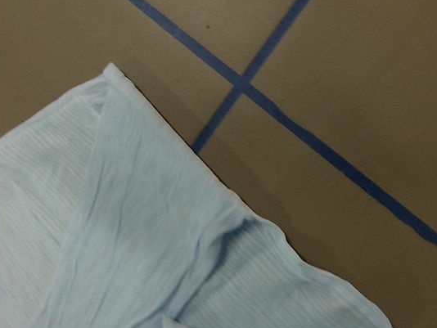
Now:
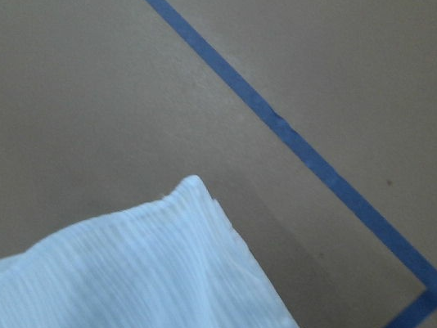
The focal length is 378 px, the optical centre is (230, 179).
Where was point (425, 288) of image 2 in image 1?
[233, 86]
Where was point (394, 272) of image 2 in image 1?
[217, 82]
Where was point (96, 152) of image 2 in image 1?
[49, 51]
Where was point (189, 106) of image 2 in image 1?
[94, 8]
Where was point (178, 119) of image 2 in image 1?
[89, 18]
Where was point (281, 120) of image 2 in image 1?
[147, 3]
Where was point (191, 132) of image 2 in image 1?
[98, 25]
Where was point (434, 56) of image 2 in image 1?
out of view
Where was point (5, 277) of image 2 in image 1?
[18, 135]
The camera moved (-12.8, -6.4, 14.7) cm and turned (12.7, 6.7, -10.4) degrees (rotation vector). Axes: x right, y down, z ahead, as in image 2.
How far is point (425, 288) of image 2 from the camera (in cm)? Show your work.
Match in image 1: (233, 86)
Lens distortion: small
With the camera's turn undone = (233, 86) rotated by (-12.7, -6.7, 10.4) degrees = (198, 169)
Disparity in x = 198 - 425 = -227 px
Pixels from centre = 198 - 230 = -32 px
Depth = (focal length * move right - pixels from centre * move ahead) / disparity = (378 * (-12.8) - (-32) * 14.7) / (-227) = (-4838.4 - (-470.4)) / (-227) = -4368 / (-227) = 19.2 cm
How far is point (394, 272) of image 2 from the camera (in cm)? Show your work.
Match in image 1: (217, 82)
Lens distortion: small
With the camera's turn undone = (217, 82) rotated by (-12.7, -6.7, 10.4) degrees = (183, 162)
Disparity in x = 183 - 394 = -211 px
Pixels from centre = 183 - 230 = -47 px
Depth = (focal length * move right - pixels from centre * move ahead) / disparity = (378 * (-12.8) - (-47) * 14.7) / (-211) = (-4838.4 - (-690.9)) / (-211) = -4147.5 / (-211) = 19.7 cm
